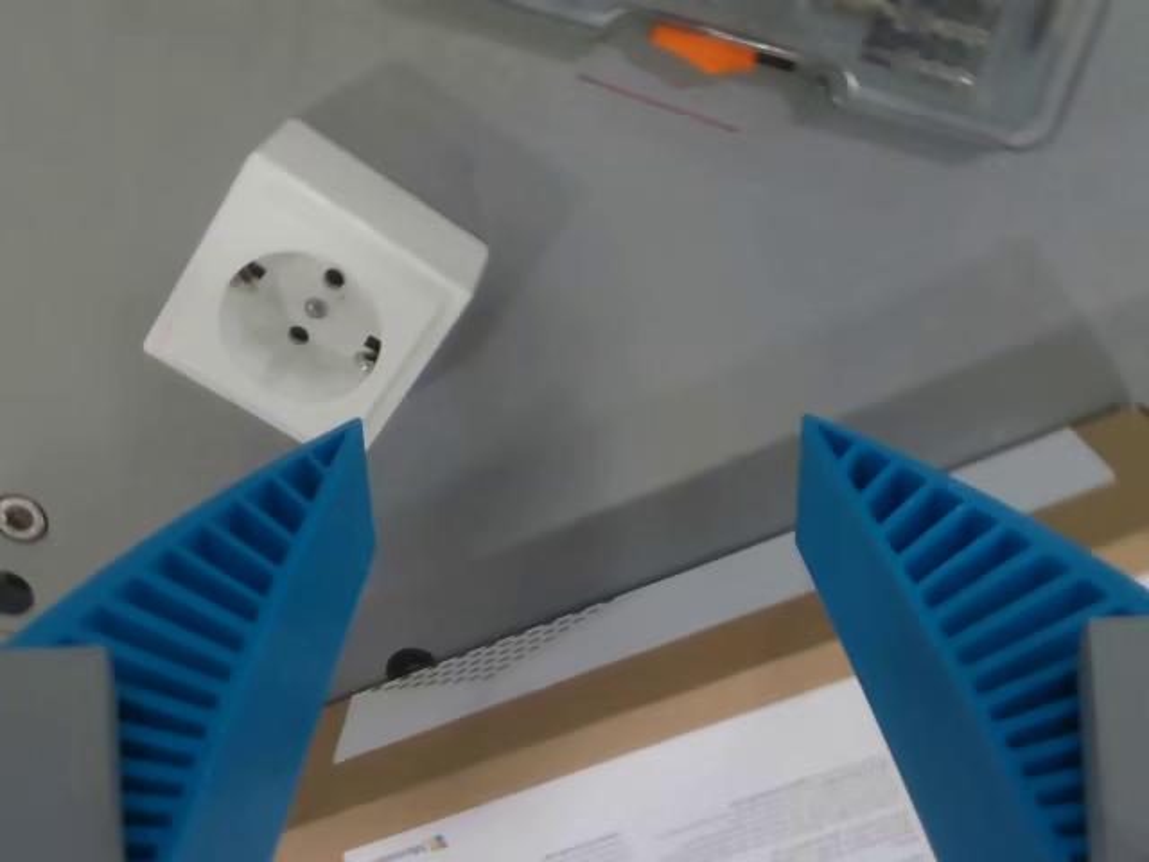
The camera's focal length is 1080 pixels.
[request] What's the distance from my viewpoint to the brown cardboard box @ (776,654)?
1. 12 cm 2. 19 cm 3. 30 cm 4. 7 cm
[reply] 3.
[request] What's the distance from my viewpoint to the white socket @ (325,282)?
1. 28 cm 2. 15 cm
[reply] 1.
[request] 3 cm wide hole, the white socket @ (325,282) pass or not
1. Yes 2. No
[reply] 2.
